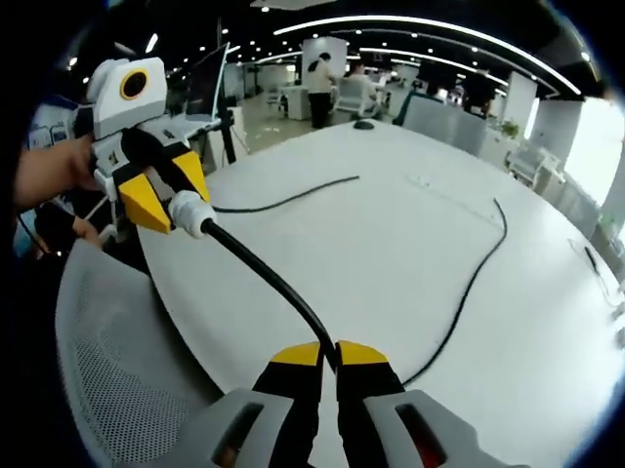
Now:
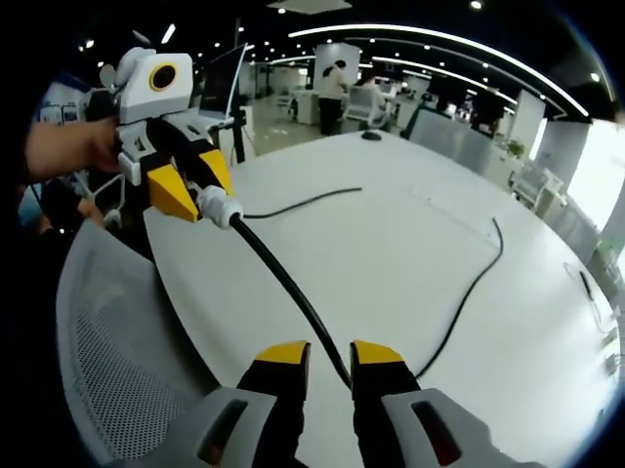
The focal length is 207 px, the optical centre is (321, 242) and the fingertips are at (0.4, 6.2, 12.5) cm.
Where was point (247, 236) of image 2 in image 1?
[226, 241]
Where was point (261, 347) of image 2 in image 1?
[274, 350]
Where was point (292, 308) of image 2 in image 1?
[288, 308]
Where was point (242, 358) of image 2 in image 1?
[244, 363]
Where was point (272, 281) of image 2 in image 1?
[261, 283]
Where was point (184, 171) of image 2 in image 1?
[161, 178]
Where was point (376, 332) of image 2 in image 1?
[379, 326]
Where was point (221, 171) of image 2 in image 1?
[195, 173]
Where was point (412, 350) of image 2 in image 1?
[418, 341]
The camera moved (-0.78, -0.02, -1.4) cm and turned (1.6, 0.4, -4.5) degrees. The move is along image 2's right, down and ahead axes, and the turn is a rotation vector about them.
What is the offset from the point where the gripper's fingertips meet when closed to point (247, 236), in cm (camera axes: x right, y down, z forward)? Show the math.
In image 1: (226, 241)
Lens distortion: too large to triangulate
Estimated depth ≈ 10.8 cm
Right of the camera = (x - centre x) · depth / focal length = (247 - 321) · 10.8 / 207 = -3.9 cm
Down from the camera = (y - centre y) · depth / focal length = (236 - 242) · 10.8 / 207 = -0.3 cm
Offset = (right, down, depth) - fingertips = (-3.9, -0.3, 10.8) - (0.4, 6.2, 12.5) = (-4.3, -6.5, -1.7) cm
Would the fingertips close on that exact spot? no
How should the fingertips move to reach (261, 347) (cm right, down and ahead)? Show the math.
In image 1: (274, 350)
Lens distortion: too large to triangulate
Estimated depth ≈ 22.3 cm
Right of the camera ≈ -7.5 cm
Down from the camera ≈ 13.0 cm
Offset = (right, down, depth) - fingertips = (-7.5, 13.0, 22.3) - (0.4, 6.2, 12.5) = (-7.9, 6.8, 9.8) cm
Would the fingertips close on that exact spot? no
